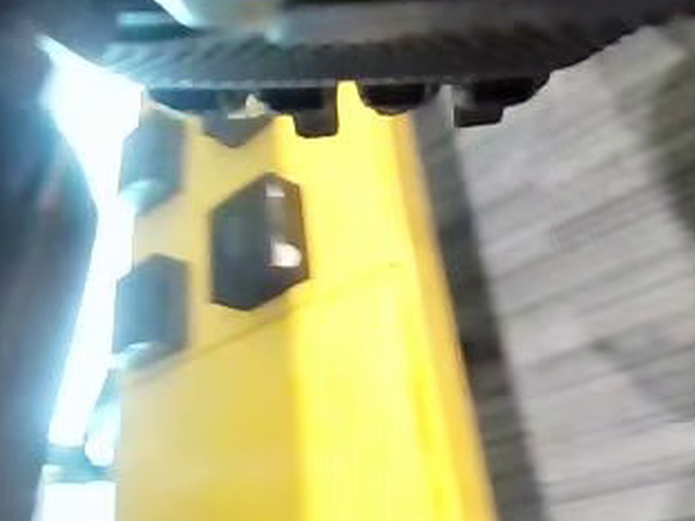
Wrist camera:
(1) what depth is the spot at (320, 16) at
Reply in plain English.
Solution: From the lens, the spot at (320, 16) is about 64 millimetres away.
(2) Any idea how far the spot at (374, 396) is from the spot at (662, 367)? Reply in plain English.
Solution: The segment joining the spot at (374, 396) and the spot at (662, 367) has a length of 266 millimetres.
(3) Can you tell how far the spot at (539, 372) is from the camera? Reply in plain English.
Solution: The spot at (539, 372) sits 707 millimetres from the camera.
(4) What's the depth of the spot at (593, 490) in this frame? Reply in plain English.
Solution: Looking through the camera, the spot at (593, 490) is about 647 millimetres away.
